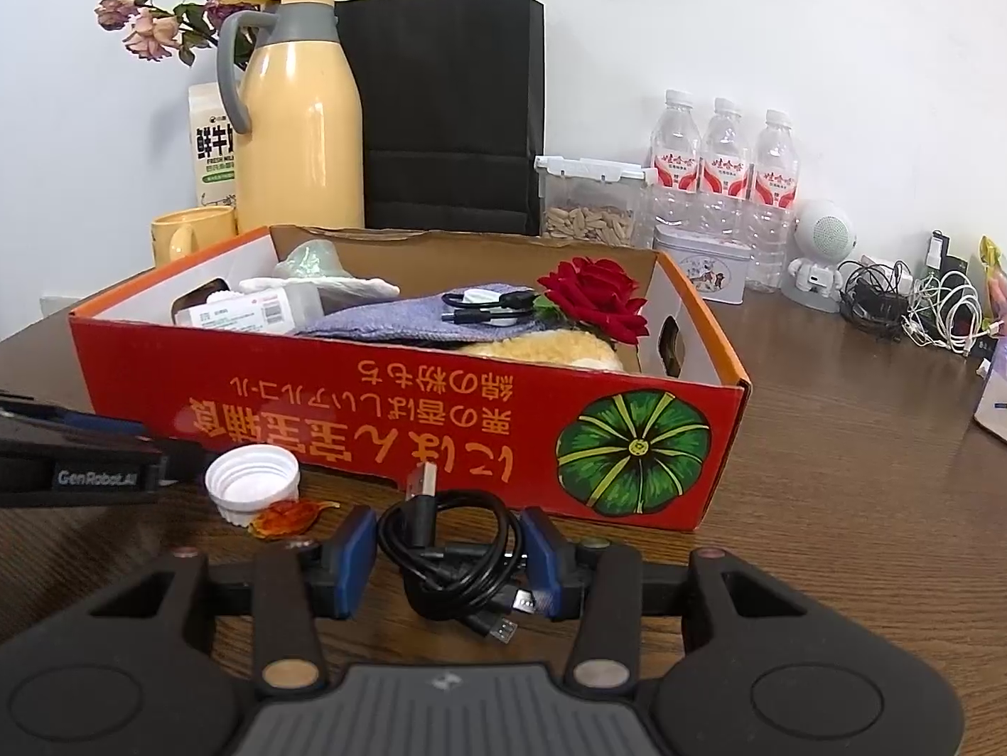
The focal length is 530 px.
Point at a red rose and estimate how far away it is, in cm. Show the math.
Pixel: (592, 295)
Edges: (563, 261), (639, 337)
Span in the image = √((639 − 563)² + (337 − 261)²) = 107 px
Actual span ≈ 5.2 cm
Depth = focal length × actual span / span in the image = 530 × 5.2 / 107 = 25.8 cm
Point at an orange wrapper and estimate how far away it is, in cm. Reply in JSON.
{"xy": [287, 515], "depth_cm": 20.1}
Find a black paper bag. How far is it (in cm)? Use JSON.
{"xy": [448, 107], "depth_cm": 52.8}
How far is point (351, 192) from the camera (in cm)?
51.3
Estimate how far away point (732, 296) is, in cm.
50.1
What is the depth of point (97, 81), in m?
0.750
